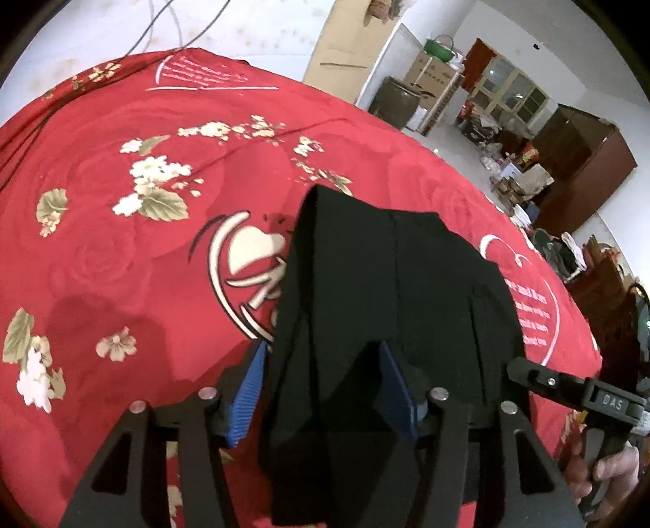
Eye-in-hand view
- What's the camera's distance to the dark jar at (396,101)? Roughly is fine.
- 1435mm.
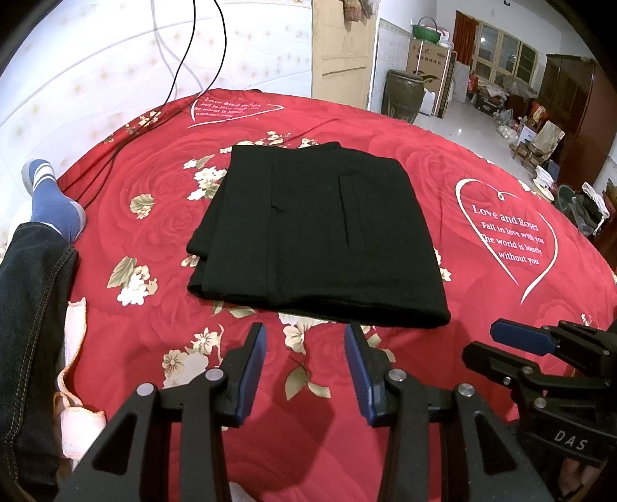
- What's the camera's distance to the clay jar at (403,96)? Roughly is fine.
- 1515mm.
